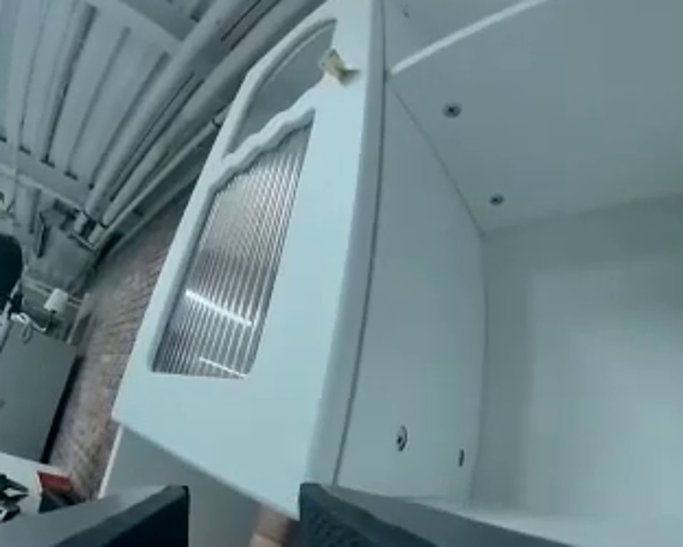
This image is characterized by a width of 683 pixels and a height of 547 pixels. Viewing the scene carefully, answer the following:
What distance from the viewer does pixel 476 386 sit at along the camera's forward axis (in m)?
0.317

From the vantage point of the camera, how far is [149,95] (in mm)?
1255

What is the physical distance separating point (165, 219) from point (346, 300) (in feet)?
6.466

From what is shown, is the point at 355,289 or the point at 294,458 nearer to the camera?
the point at 294,458

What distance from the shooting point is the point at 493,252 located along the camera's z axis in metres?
0.411

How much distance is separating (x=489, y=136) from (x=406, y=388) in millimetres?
252

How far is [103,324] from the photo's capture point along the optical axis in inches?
68.15

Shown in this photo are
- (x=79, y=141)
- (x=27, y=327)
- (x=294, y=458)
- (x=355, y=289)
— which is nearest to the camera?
(x=294, y=458)

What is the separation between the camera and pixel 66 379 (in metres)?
1.613

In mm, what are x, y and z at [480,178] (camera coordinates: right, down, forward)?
(149, -102, 358)

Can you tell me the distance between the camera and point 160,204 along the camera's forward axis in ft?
6.683

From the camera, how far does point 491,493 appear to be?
0.920ft

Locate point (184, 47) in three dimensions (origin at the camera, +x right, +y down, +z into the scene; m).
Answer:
(-0.543, -0.903, 1.081)

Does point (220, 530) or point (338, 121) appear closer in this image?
point (338, 121)

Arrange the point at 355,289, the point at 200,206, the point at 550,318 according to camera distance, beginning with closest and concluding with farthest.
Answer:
1. the point at 355,289
2. the point at 550,318
3. the point at 200,206

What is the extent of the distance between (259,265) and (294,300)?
2.75 inches

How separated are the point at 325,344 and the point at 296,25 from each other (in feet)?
4.198

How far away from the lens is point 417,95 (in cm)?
28.7

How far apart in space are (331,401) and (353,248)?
0.080m

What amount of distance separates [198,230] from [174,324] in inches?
4.97

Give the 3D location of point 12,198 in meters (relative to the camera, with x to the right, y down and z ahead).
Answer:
(-3.101, -0.889, 2.216)

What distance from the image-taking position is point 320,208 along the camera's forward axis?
0.683ft
